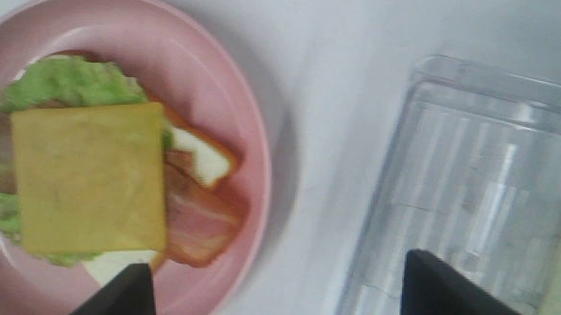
How much left-right adjustment before the fingers are lined up with the yellow cheese square? I need it in millimeters. Reply in plain English. With respect to the gripper tips, the lateral displacement of the yellow cheese square is 93 mm left.
How much should the hand move in the plane perpendicular to the gripper's axis to point right at the pink plate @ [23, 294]? I need it in millimeters. Reply in plain English. Lining up the fingers on the pink plate means moving them 147 mm left and 107 mm down.
How much does the wrist need to advance for the fingertips to be even with the yellow cheese square? I need it in millimeters. Reply in plain English. The forward distance from the fingertips along the gripper's pointing direction to the yellow cheese square is 141 mm.
Compute the distance along the gripper's forward axis from the finger tips to the pink plate. I need it in millimeters. Reply in plain English. Counting only the direction the gripper points, the pink plate is ahead of the jaw tips by 152 mm.
